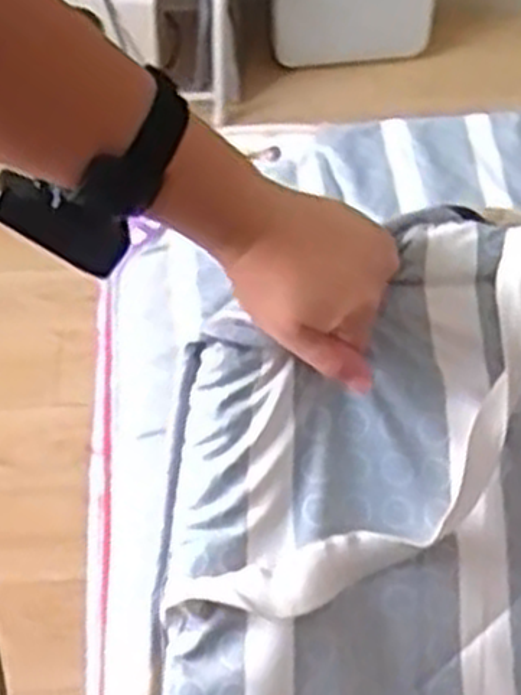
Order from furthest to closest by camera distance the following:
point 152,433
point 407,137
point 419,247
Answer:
point 407,137
point 152,433
point 419,247

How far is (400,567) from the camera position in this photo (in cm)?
59.2

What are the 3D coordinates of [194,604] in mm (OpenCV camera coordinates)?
(-35, 134, 581)

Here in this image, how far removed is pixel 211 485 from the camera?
0.582m

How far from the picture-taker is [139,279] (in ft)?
3.785

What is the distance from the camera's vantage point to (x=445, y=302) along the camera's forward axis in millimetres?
616

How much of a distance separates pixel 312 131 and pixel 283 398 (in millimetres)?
726

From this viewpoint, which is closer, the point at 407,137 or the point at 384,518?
the point at 384,518

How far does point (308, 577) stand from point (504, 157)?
81.6 cm

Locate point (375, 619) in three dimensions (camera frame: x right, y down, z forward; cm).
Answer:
(6.1, 14.3, 59.1)

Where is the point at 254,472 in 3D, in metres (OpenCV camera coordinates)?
(-0.003, 0.065, 0.581)

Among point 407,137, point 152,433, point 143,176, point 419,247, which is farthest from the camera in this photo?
point 407,137

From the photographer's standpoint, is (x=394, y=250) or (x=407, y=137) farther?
(x=407, y=137)

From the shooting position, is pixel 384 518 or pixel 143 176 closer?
pixel 143 176

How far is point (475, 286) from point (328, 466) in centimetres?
13.0

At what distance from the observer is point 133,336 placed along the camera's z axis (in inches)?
43.39

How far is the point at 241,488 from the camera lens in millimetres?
579

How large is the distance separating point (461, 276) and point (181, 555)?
217mm

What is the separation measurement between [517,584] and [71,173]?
1.070 ft

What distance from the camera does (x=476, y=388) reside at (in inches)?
24.33

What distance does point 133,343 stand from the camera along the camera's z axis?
1102 mm

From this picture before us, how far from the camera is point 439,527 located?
0.588 meters

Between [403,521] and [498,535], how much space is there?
52 millimetres
